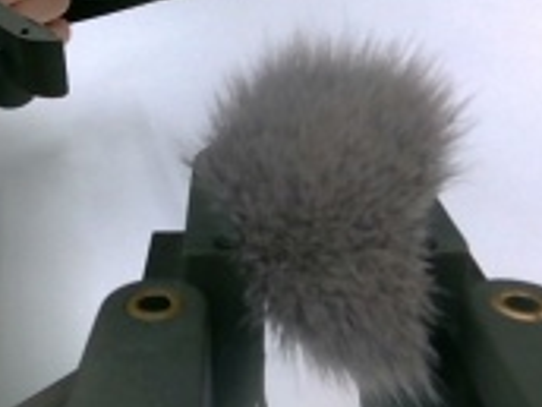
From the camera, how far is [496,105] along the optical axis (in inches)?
14.55

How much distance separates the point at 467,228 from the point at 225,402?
0.794ft

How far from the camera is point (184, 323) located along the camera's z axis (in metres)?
0.069

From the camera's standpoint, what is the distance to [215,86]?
42.5 cm

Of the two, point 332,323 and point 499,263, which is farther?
point 499,263

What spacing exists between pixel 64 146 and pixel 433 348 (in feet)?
1.191

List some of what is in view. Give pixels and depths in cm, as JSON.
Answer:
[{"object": "brush", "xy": [335, 190], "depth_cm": 7.6}]

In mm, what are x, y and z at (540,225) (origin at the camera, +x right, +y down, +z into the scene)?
(116, 9, 303)

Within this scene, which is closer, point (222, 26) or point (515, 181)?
point (515, 181)

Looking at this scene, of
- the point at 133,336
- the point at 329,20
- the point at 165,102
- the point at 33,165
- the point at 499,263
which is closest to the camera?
the point at 133,336

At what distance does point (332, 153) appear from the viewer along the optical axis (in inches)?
3.09

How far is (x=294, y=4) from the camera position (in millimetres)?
497

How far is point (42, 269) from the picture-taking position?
12.94 inches

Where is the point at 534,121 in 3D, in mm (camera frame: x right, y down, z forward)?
(134, -43, 354)

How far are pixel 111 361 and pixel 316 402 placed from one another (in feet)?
0.664

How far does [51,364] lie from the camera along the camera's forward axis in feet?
0.939

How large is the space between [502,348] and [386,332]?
0.012 m

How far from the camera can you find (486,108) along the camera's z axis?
1.206 feet
